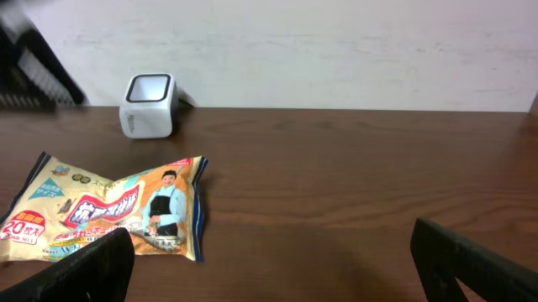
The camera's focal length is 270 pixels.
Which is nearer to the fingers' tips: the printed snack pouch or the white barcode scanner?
the printed snack pouch
